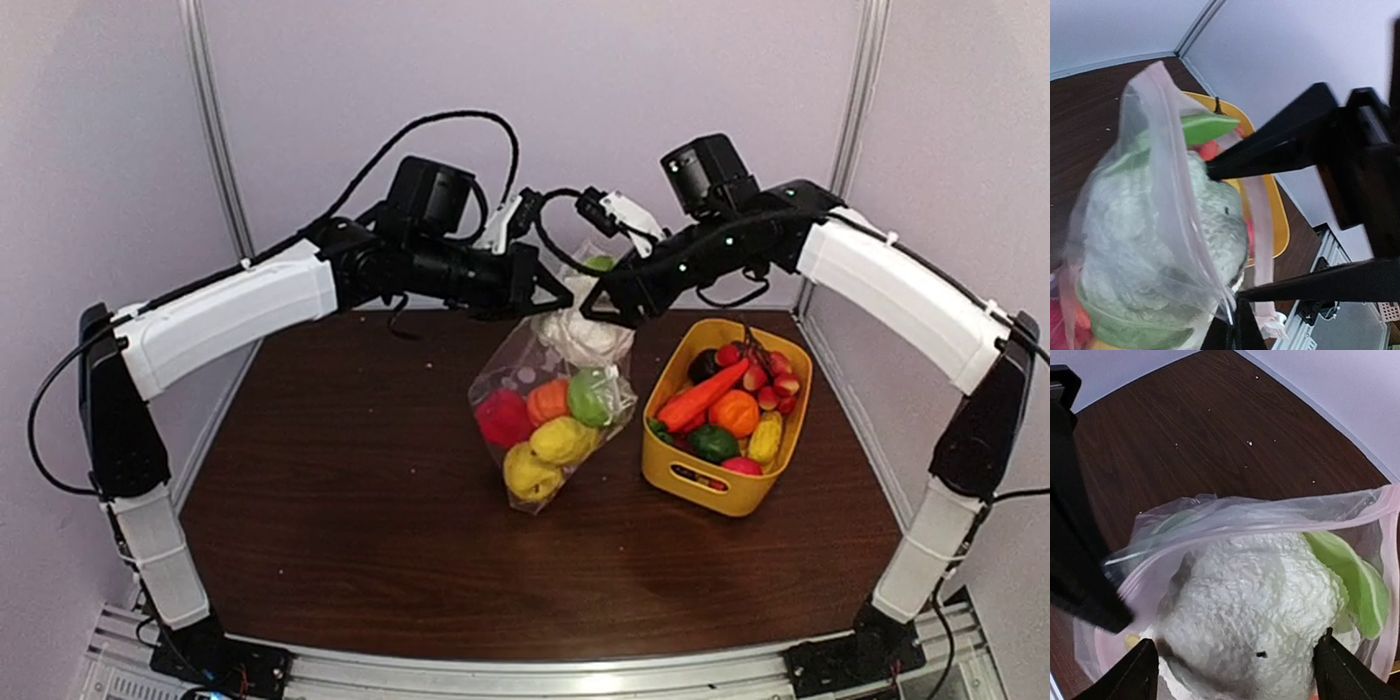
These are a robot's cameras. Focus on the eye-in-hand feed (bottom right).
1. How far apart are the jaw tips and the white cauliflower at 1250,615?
19 millimetres.
